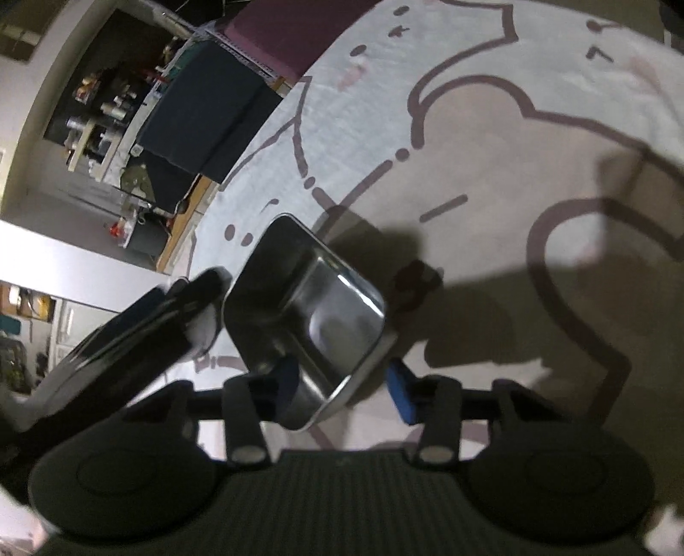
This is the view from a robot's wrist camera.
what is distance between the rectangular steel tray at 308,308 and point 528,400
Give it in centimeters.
17.6 cm.
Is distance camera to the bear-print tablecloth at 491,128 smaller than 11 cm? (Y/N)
N.
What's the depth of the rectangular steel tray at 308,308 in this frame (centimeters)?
23.2 cm.
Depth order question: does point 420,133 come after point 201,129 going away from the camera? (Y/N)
N.
